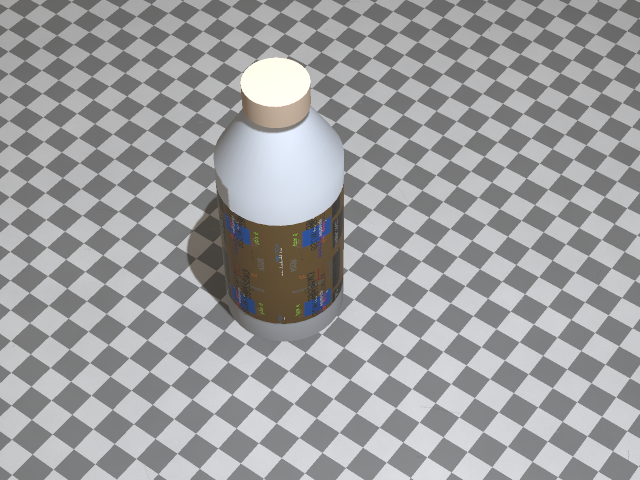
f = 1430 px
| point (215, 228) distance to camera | 75.8 cm |
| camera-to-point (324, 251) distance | 66.9 cm |
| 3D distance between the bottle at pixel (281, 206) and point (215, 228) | 13.2 cm |
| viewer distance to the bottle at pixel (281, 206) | 63.2 cm |
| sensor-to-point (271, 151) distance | 62.1 cm |
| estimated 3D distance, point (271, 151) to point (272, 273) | 7.2 cm |
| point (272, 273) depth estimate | 66.9 cm |
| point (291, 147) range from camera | 62.2 cm |
